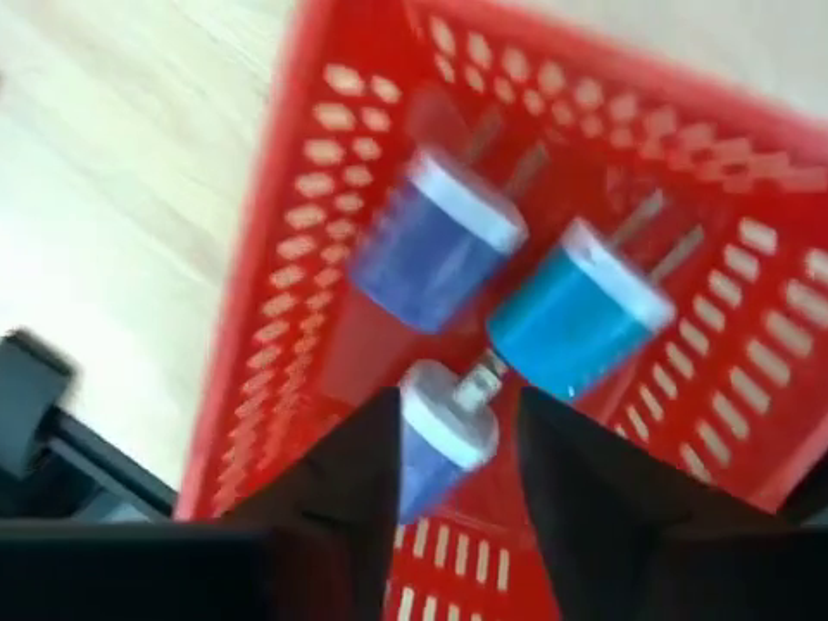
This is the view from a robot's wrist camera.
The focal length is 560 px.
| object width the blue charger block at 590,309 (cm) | 3 |
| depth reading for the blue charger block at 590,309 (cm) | 12 |
